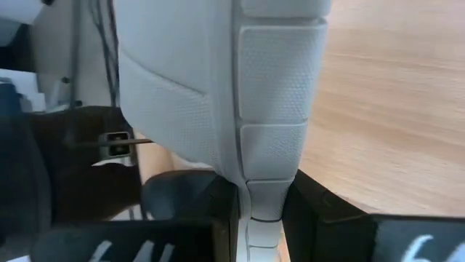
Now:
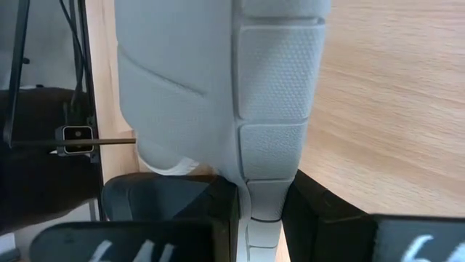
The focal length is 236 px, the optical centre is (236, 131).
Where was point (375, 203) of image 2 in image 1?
[402, 181]
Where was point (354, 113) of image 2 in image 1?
[376, 96]
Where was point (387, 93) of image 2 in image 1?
[409, 72]
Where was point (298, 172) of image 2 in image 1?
on the gripper
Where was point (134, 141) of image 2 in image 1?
hidden
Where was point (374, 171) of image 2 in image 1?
[401, 150]
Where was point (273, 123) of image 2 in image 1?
moved
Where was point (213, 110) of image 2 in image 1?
moved
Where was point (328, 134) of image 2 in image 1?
[351, 118]
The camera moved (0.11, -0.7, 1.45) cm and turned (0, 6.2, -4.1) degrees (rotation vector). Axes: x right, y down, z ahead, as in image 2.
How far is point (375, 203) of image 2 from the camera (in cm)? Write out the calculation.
In image 1: (402, 181)
Lens distortion: small
Corrected for the turn = (402, 181) rotated by (0, -6.2, 4.1) degrees = (363, 188)
Shift in y = 188 − 203 = -15 px
Pixels from centre = 188 − 131 = 57 px
Depth = (focal length × move down − pixels from centre × move ahead) / shift = (236 × (-0.7) − 57 × 1.45) / (-15) = (-165.2 − 82.65) / (-15) = -247.85 / (-15) = 16.5 cm
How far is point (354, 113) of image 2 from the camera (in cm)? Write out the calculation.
In image 1: (376, 96)
Lens distortion: small
Corrected for the turn = (376, 96) rotated by (0, -6.2, 4.1) degrees = (345, 107)
Shift in x = 345 − 354 = -9 px, too small to triangulate
Depth ≈ 17.7 cm
